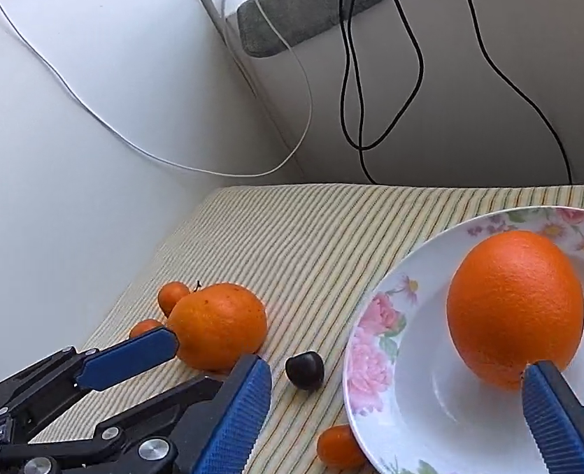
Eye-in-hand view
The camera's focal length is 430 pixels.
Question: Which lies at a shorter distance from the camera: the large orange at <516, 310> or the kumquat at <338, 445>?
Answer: The large orange

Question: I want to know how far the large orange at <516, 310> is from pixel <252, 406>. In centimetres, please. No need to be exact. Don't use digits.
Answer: Eleven centimetres

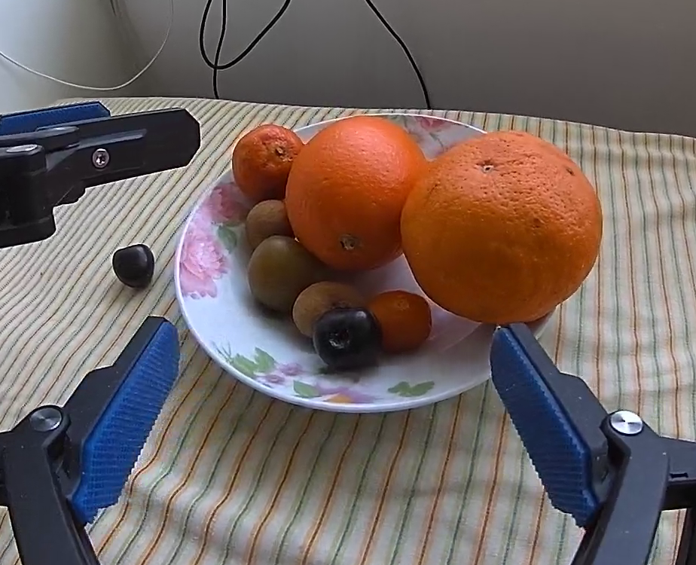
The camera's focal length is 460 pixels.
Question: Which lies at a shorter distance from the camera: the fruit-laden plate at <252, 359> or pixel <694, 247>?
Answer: The fruit-laden plate at <252, 359>

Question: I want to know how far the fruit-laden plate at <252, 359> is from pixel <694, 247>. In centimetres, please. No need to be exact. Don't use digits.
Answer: Twenty-three centimetres

